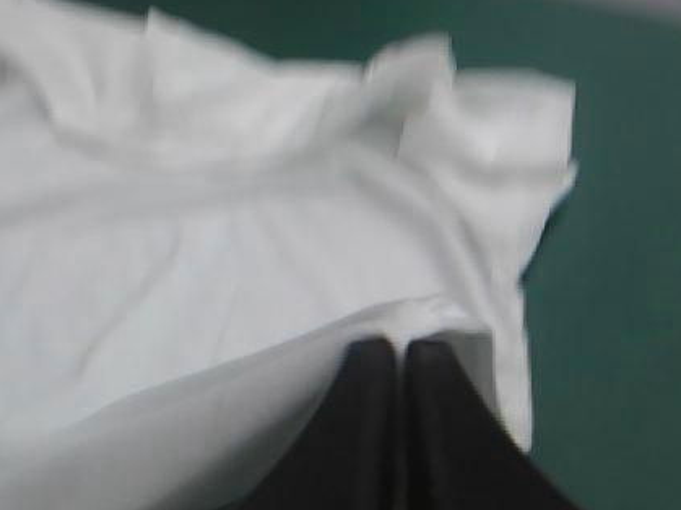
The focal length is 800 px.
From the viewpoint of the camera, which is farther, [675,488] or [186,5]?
[186,5]

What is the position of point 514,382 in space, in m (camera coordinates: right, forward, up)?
(0.083, 0.384, -0.060)

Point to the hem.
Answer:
(192, 259)

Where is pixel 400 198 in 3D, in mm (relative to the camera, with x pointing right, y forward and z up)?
(31, 413, 29)

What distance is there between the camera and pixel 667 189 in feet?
1.463

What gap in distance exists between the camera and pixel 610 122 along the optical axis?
472 mm

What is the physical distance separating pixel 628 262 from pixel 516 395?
102mm

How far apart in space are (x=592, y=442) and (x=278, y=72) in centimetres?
28.0

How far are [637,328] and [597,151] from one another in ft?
0.374

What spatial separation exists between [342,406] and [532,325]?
0.320 meters

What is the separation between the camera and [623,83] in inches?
19.23

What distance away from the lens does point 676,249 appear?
42.5cm

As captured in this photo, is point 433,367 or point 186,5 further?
point 186,5

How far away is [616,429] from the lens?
0.375 metres

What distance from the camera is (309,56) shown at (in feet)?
1.654

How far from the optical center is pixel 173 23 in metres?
0.513

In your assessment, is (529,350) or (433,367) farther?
(529,350)

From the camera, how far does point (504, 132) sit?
44.7 centimetres
